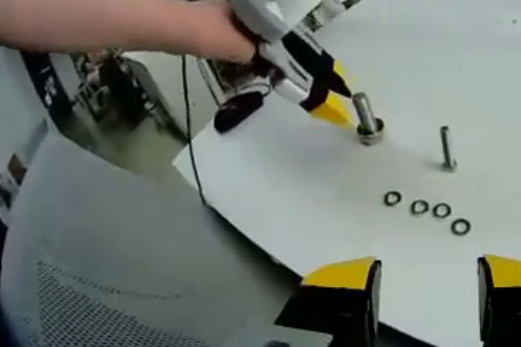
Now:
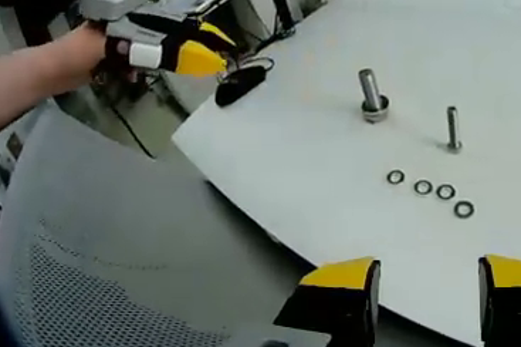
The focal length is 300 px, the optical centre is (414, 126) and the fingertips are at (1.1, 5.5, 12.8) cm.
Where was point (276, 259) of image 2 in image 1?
[278, 280]
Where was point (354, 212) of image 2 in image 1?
[352, 234]
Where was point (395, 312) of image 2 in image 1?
[399, 330]
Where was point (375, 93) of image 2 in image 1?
[370, 115]
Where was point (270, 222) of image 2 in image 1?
[271, 245]
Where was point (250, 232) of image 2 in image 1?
[254, 256]
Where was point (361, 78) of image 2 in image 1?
[355, 102]
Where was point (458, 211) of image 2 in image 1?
[455, 228]
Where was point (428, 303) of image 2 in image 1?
[429, 320]
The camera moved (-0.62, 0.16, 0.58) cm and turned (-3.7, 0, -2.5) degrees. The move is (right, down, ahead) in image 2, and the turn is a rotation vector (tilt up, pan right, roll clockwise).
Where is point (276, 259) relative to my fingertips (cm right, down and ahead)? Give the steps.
In image 1: (278, 280)
Lens distortion: too large to triangulate
Estimated depth ~ 26.7 cm
Right of the camera ~ -14.5 cm
Down from the camera ~ 14.0 cm
Offset = (right, down, depth) - fingertips = (-14.5, 14.0, 26.7) - (1.1, 5.5, 12.8) = (-15.6, 8.5, 13.9) cm
Would closing now pinch that exact spot? no
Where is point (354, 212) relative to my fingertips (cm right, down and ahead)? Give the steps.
In image 1: (352, 234)
Lens distortion: small
Without the rotation = (352, 234) rotated by (3.7, 0, 2.5) degrees = (349, 210)
Shift in x = 349 - 354 = -5 px, too small to triangulate
Estimated depth ~ 29.2 cm
Right of the camera ~ -6.2 cm
Down from the camera ~ 8.8 cm
Offset = (right, down, depth) - fingertips = (-6.2, 8.8, 29.2) - (1.1, 5.5, 12.8) = (-7.3, 3.3, 16.4) cm
Would closing now pinch that exact spot? no
